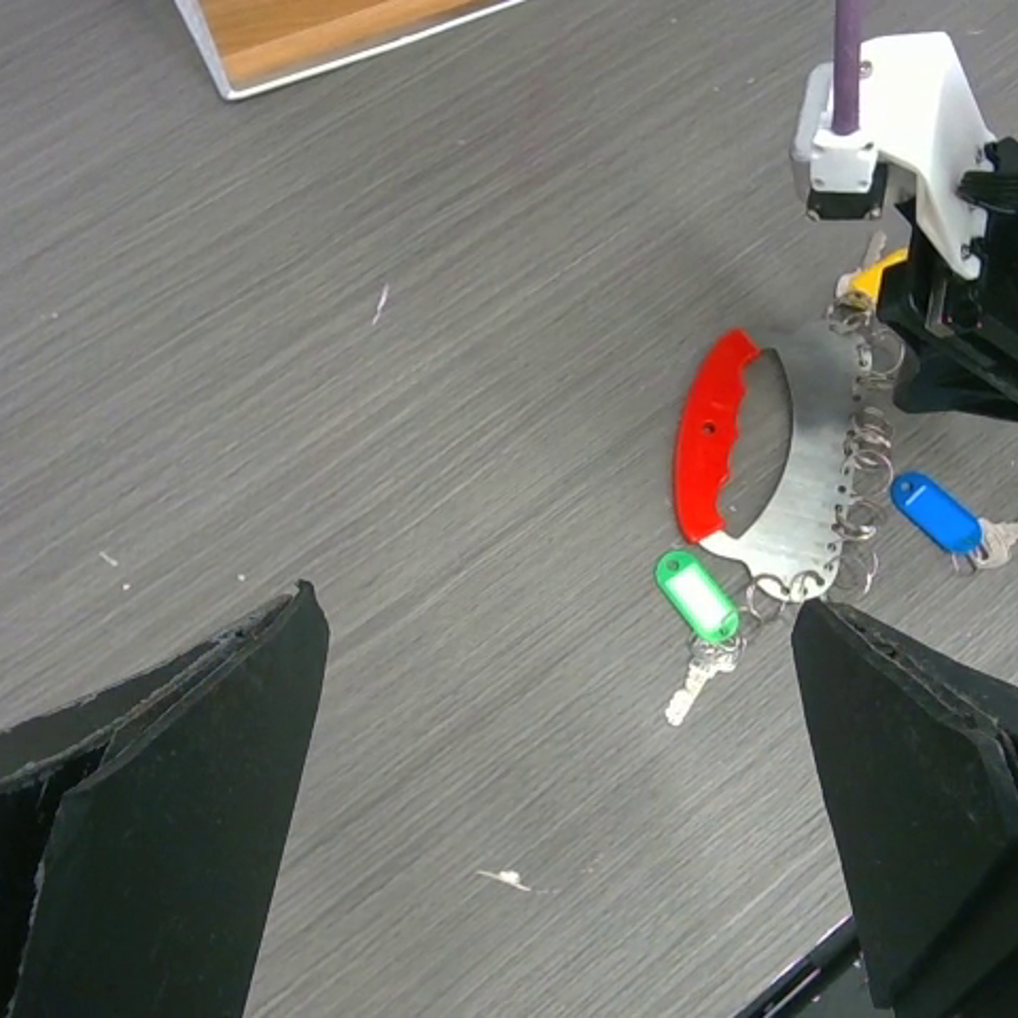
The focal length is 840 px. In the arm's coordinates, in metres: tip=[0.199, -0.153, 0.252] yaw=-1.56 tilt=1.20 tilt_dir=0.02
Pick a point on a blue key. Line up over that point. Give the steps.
Blue key: pixel (942, 518)
Where the gripper would land: (578, 723)
Gap right in the picture: about 0.177 m
Gap up in the picture: about 0.095 m
Picture right, in the arm's axes = (cos(yaw), sin(yaw)) = (cos(-1.56), sin(-1.56)) = (0.011, -1.000)
Picture up, in the arm's axes = (-sin(yaw), cos(yaw)) = (1.000, 0.011)
Move = gap right * picture right + gap up * picture up = 0.177 * (0.011, -1.000) + 0.095 * (1.000, 0.011) = (0.097, -0.176) m
Target = tip + move = (0.199, -0.153) + (0.097, -0.176) = (0.296, -0.329) m
Length of the move = sqrt(0.097^2 + (-0.176)^2) = 0.201 m
Lined up already (within 0.02 m)? 0.201 >= 0.02, so no
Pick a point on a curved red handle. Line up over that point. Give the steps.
Curved red handle: pixel (705, 440)
Where the gripper would land: (578, 723)
Gap right in the picture: about 0.063 m
Gap up in the picture: about 0.135 m
Picture right, in the arm's axes = (cos(yaw), sin(yaw)) = (cos(-1.56), sin(-1.56)) = (0.011, -1.000)
Picture up, in the arm's axes = (-sin(yaw), cos(yaw)) = (1.000, 0.011)
Move = gap right * picture right + gap up * picture up = 0.063 * (0.011, -1.000) + 0.135 * (1.000, 0.011) = (0.136, -0.062) m
Target = tip + move = (0.199, -0.153) + (0.136, -0.062) = (0.335, -0.215) m
Length of the move = sqrt(0.136^2 + (-0.062)^2) = 0.149 m
Lined up already (within 0.02 m)? 0.149 >= 0.02, so no
